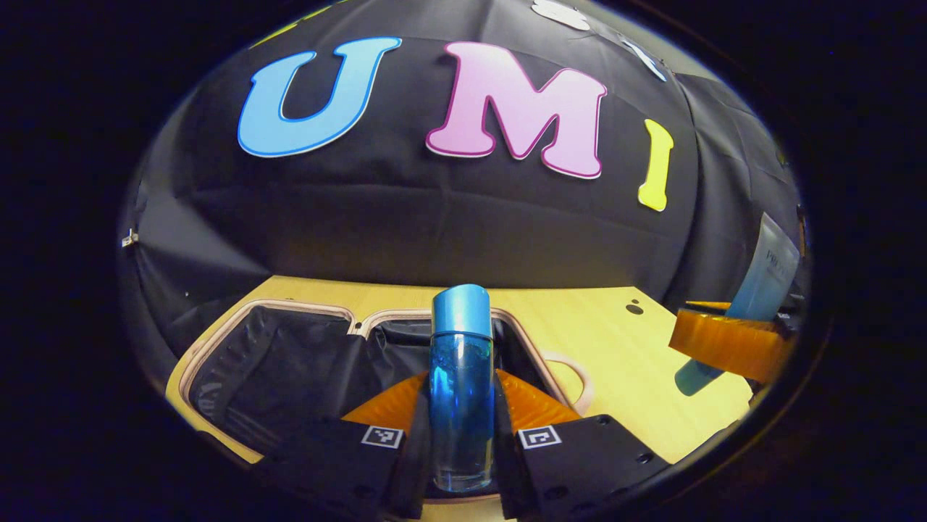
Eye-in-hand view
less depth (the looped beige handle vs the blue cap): The blue cap
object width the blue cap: 3.4 cm
